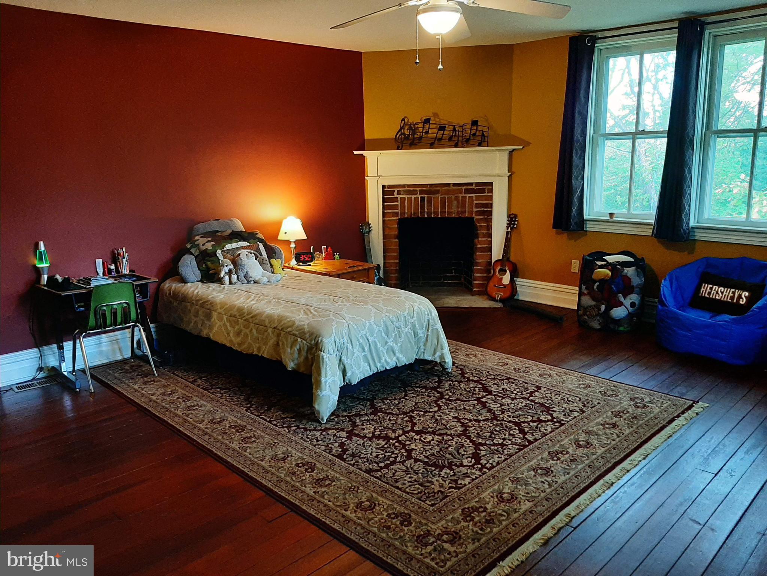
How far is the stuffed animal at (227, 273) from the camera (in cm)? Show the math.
Opposite edges: (223, 259), (230, 284)
Physical span ≈ 20.3 cm
Span in pixels = √((230 − 223)² + (284 − 259)²) = 26 px
Focal length ≈ 580 px
Depth = focal length × physical span ÷ span in pixels = 580 × 20.3 ÷ 26 = 452.8 cm
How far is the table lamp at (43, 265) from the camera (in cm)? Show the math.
Opposite edges: (37, 242), (46, 281)
Physical span ≈ 27.0 cm
Span in pixels = √((46 − 37)² + (281 − 242)²) = 40 px
Depth = focal length × physical span ÷ span in pixels = 580 × 27.0 ÷ 40 = 391.5 cm
